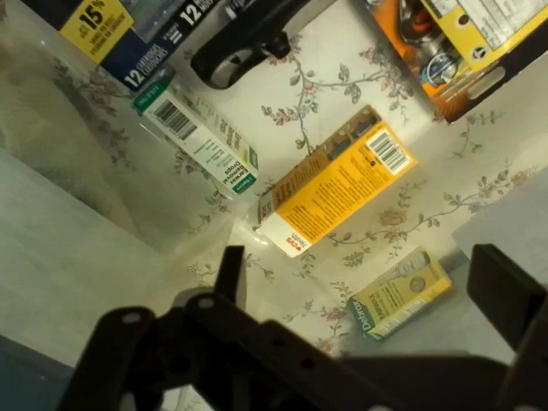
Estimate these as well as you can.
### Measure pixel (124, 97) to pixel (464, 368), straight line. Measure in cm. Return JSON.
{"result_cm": 31.7}

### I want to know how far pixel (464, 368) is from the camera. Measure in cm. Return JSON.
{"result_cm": 9.0}

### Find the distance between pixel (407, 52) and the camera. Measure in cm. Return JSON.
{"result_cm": 30.9}

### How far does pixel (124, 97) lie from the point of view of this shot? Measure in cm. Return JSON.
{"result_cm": 33.5}

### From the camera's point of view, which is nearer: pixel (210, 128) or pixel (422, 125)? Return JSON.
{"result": "pixel (210, 128)"}

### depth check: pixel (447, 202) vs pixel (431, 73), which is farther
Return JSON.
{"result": "pixel (447, 202)"}

